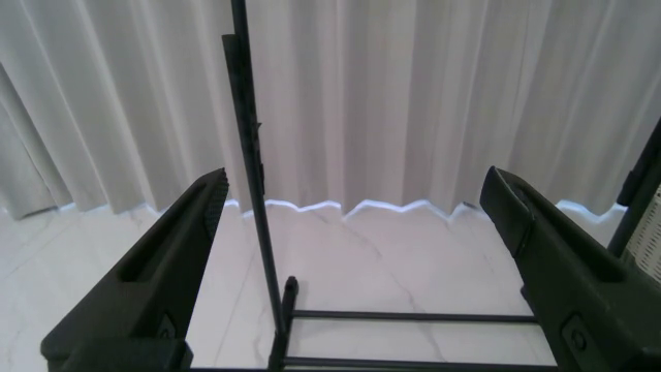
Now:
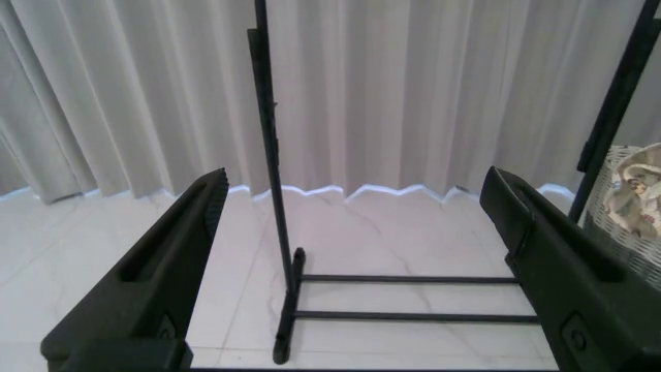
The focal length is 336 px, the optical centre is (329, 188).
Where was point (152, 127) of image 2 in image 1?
[130, 137]
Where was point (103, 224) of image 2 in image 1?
[76, 244]
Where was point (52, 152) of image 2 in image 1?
[21, 163]
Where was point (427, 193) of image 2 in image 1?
[431, 210]
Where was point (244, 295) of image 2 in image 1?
[227, 333]
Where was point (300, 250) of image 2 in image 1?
[292, 280]
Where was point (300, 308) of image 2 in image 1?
[290, 353]
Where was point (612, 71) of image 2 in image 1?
[644, 80]
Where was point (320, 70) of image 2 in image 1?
[316, 76]
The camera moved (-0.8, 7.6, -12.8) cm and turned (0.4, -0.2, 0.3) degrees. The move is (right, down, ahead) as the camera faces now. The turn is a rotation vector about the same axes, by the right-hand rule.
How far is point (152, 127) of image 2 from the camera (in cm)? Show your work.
Match in image 1: (130, 137)
Lens distortion: small
Without the rotation = (130, 137) rotated by (-0.4, 0.2, -0.3) degrees = (132, 141)
Shift in x = 132 - 152 = -20 px
Pixels from centre = 132 - 329 = -197 px
Depth = (focal length · move right - pixels from centre · move ahead) / shift = (336 · (-0.8) - (-197) · (-12.8)) / (-20) = (-268.8 - 2521.6) / (-20) = -2790.4 / (-20) = 139.5 cm
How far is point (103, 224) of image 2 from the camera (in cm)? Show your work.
Match in image 1: (76, 244)
Lens distortion: small
Without the rotation = (76, 244) rotated by (-0.4, 0.2, -0.3) degrees = (78, 248)
Shift in x = 78 - 103 = -25 px
Pixels from centre = 78 - 329 = -251 px
Depth = (focal length · move right - pixels from centre · move ahead) / shift = (336 · (-0.8) - (-251) · (-12.8)) / (-25) = (-268.8 - 3212.8) / (-25) = -3481.6 / (-25) = 139.3 cm
